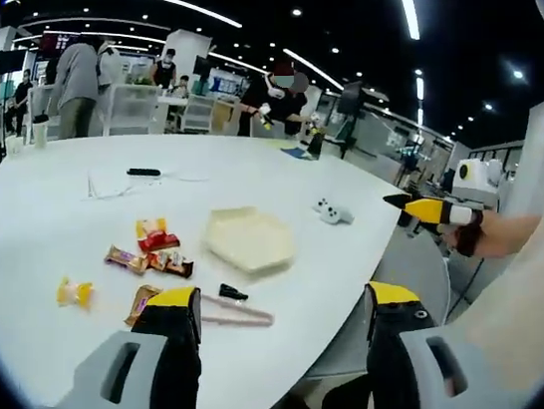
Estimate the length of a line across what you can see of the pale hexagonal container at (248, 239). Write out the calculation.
Actual size ≈ 20.4 cm
Opposite edges: (208, 222), (292, 258)
Size in pixels = √((292 - 208)² + (258 - 222)²) = 91 px
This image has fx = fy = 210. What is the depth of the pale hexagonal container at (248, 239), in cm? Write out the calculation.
Distance from the camera = focal length × actual size / size in pixels = 210 × 20.4 / 91 = 47.1 cm
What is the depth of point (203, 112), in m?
2.89
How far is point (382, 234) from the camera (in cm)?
70.5
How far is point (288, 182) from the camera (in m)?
0.91
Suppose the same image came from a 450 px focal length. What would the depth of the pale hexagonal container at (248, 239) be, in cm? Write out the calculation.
Distance from the camera = focal length × actual size / size in pixels = 450 × 20.4 / 91 = 100.9 cm
